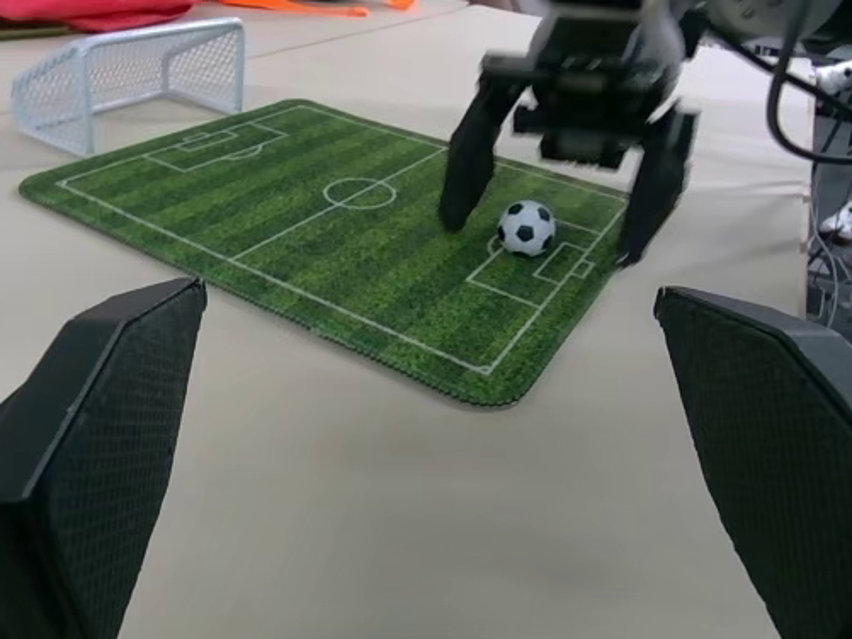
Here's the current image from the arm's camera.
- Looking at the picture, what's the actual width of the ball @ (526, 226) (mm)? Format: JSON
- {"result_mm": 22}
